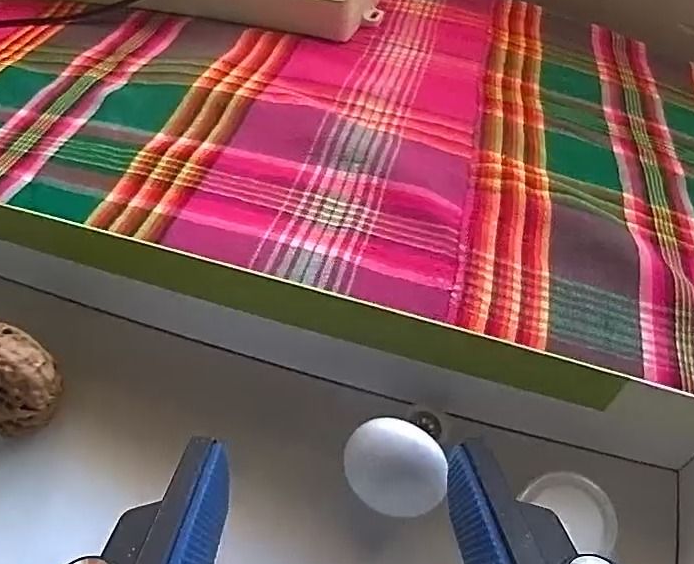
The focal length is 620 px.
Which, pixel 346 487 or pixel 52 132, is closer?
pixel 346 487

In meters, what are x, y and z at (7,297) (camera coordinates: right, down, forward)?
(-0.107, 0.004, 0.174)

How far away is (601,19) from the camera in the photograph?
42.4 centimetres

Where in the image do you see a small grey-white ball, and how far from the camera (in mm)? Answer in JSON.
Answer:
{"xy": [397, 466], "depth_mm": 135}

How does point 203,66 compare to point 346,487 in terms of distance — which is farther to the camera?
point 203,66

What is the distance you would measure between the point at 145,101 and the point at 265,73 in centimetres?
5.9

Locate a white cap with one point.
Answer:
(573, 510)

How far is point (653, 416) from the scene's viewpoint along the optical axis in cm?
14.2

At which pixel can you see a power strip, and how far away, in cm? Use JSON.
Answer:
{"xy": [271, 1], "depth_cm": 29.8}

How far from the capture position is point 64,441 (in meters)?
0.147

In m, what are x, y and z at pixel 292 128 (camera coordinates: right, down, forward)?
(-0.022, -0.063, 0.245)

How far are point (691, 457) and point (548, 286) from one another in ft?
0.258

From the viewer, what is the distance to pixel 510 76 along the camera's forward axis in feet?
1.008

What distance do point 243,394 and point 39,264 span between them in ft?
0.239

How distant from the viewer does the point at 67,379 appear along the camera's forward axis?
0.159m

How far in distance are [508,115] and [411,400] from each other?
6.73 inches

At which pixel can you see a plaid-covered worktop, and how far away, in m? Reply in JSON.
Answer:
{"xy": [387, 128], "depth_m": 0.256}

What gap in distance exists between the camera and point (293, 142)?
24.0 centimetres

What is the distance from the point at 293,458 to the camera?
0.152 m

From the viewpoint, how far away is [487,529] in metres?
0.088

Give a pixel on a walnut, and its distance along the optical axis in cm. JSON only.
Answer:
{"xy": [2, 390], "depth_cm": 13.0}

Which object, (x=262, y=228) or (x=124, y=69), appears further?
(x=124, y=69)
